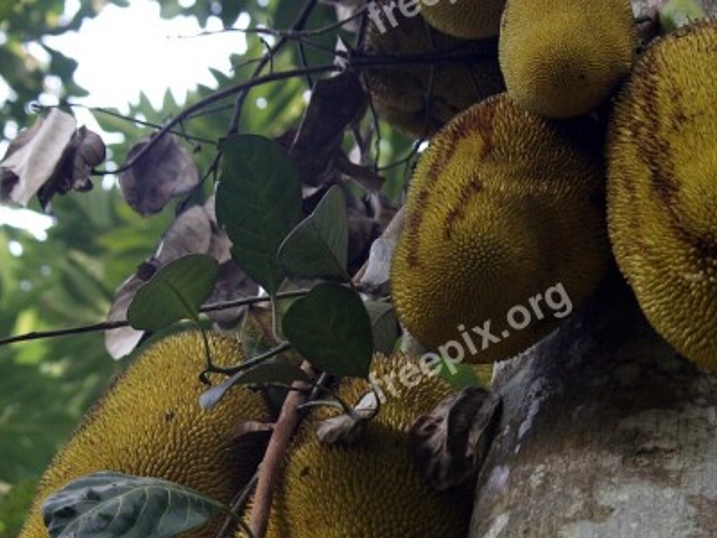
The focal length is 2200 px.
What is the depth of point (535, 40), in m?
1.667
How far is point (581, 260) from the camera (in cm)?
168.1
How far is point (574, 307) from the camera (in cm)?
169.0
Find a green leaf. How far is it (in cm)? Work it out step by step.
Position in the image: (124, 510)
Endpoints: (42, 511), (224, 508)
Apparent size = √((224 - 42)² + (511 - 508)²) = 182 px
True size ≈ 14.1 cm
Depth = focal length · true size / apparent size = 2200 · 14.1 / 182 = 170.4 cm
